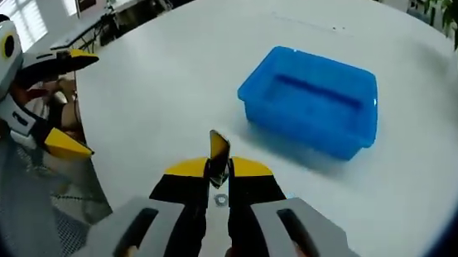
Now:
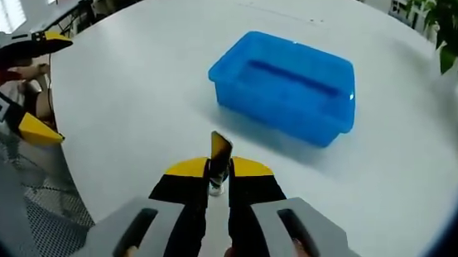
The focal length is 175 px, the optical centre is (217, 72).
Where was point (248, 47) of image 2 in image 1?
[275, 62]
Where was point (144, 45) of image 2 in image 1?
[170, 60]
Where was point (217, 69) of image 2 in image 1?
[246, 88]
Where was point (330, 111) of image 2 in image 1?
[354, 123]
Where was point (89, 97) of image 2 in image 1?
[117, 113]
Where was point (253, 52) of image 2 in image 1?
[279, 67]
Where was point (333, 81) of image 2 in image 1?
[356, 93]
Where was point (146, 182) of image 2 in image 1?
hidden
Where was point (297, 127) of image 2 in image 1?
[322, 142]
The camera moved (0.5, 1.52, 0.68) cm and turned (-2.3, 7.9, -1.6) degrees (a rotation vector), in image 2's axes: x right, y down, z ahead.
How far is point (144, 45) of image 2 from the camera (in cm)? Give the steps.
In image 1: (170, 60)
Lens distortion: too large to triangulate
Depth by eye ~ 36.8 cm
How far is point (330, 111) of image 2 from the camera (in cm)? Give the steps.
In image 1: (354, 123)
Lens distortion: too large to triangulate
Depth by eye ~ 19.6 cm
